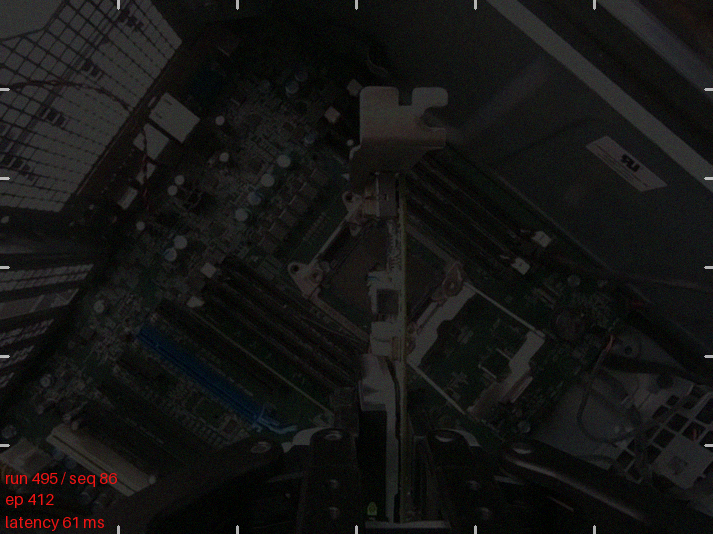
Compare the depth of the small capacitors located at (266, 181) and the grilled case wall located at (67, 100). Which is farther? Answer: The small capacitors
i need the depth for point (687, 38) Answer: Roughly 293 millimeters
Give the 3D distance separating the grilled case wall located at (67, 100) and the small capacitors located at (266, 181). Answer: Roughly 108 millimeters
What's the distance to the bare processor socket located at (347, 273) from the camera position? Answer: Roughly 274 millimeters
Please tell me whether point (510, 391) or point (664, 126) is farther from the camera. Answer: Point (510, 391)
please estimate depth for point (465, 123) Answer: Roughly 241 millimeters
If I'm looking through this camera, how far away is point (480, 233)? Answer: Roughly 274 millimeters
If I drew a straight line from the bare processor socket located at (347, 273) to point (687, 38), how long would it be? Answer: Roughly 279 millimeters
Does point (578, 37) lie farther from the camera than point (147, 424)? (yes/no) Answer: No
